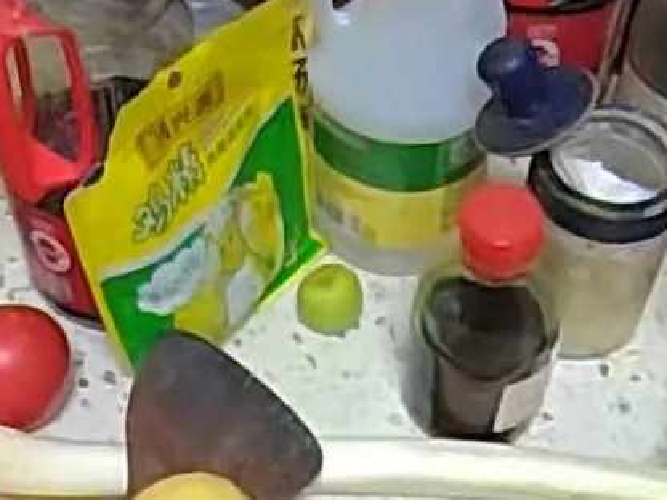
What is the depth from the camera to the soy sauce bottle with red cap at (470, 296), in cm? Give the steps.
Edges: (510, 184), (464, 439)
Real span parallel to the image plane ≈ 11.1 cm
Apparent span = √((510 - 464)² + (439 - 184)²) = 259 px
Focal length ≈ 1180 px
Depth = focal length × real span / apparent span = 1180 × 11.1 / 259 = 50.6 cm
